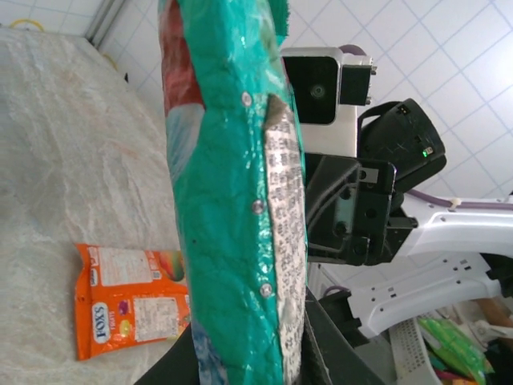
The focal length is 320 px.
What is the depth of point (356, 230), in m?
0.206
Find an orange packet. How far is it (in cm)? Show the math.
Location: (131, 292)
Opposite edges: (130, 249), (133, 345)
Size in pixels = √((133 − 130)² + (345 − 249)²) = 96 px
Actual size ≈ 12.2 cm
Distance from the camera = focal length × actual size / size in pixels = 320 × 12.2 / 96 = 40.7 cm
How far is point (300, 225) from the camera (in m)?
0.064
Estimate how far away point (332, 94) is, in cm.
18.7
